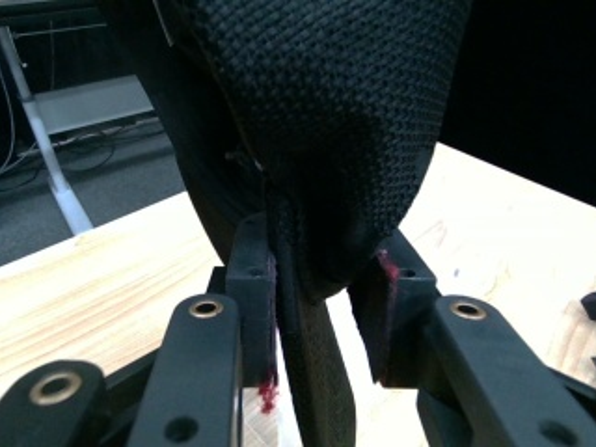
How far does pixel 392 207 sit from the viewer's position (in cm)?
7.8

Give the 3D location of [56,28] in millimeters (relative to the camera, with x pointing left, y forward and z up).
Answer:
(801, 1284, 648)

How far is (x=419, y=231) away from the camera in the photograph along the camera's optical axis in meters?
0.426

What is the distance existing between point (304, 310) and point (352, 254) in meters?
0.017

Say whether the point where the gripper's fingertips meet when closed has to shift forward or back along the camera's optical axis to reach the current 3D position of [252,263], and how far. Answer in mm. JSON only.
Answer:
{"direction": "back", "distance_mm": 32}

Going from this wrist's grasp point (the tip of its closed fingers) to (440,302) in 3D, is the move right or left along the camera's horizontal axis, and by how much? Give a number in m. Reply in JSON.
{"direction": "right", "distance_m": 0.023}

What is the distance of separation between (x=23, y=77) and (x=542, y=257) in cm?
144.6

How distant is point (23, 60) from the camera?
127.7 cm

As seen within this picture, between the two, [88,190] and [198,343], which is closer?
[198,343]

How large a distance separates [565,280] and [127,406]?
1.382 feet

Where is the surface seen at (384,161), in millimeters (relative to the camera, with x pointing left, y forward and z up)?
(-15, 72, 11)

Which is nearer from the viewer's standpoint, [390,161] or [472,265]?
[390,161]

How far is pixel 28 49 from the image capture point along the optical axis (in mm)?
1272

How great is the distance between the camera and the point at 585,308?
34.1cm

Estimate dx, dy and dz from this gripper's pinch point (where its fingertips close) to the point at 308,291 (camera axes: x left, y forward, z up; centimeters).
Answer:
(0.1, -2.4, -0.9)

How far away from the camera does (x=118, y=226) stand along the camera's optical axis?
413mm

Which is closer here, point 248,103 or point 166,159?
point 248,103

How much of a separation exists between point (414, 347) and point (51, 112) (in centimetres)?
162.0

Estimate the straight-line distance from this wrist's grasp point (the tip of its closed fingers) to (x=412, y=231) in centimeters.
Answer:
33.3

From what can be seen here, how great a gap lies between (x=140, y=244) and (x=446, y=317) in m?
0.371

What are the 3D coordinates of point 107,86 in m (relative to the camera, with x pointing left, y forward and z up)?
(0.710, 1.452, 0.509)

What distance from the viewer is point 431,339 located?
2.86 inches

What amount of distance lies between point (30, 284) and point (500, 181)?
52.7 centimetres

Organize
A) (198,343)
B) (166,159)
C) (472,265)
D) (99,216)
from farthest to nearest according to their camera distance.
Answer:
(166,159)
(99,216)
(472,265)
(198,343)

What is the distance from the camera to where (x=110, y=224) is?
0.413 m

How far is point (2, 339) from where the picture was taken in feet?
0.985

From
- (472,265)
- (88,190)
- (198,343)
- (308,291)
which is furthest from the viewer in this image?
(88,190)
